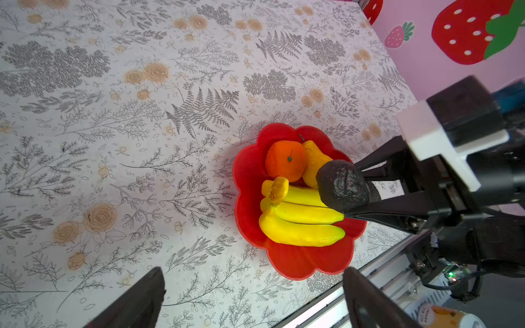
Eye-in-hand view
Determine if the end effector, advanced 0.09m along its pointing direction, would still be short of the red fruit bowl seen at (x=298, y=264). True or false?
True.

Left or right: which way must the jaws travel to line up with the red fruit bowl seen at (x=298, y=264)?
Right.

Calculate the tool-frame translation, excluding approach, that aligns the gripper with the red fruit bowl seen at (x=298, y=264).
0.067m right, then 0.161m down.

